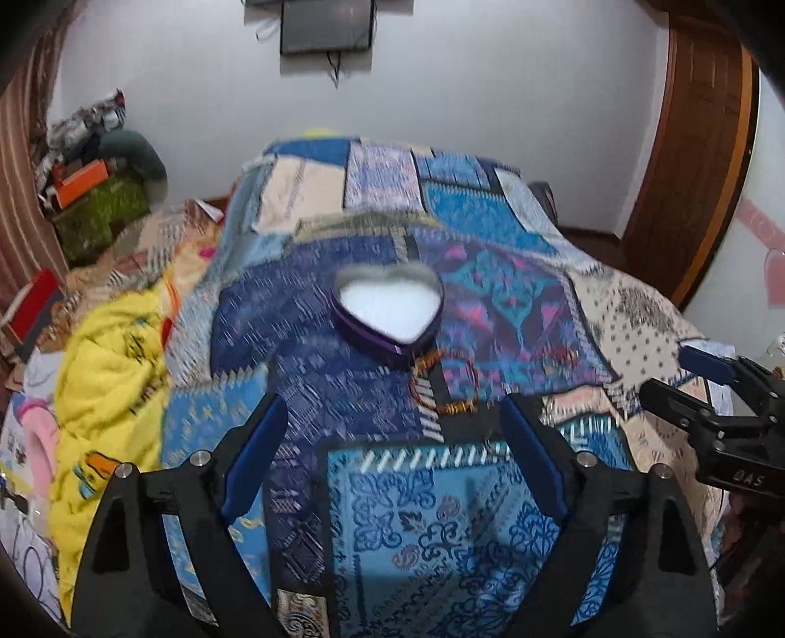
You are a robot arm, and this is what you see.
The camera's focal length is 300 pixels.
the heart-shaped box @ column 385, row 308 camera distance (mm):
254
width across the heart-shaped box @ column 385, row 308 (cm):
9
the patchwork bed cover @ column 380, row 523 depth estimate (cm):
14
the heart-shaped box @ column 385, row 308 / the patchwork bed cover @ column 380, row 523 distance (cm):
17
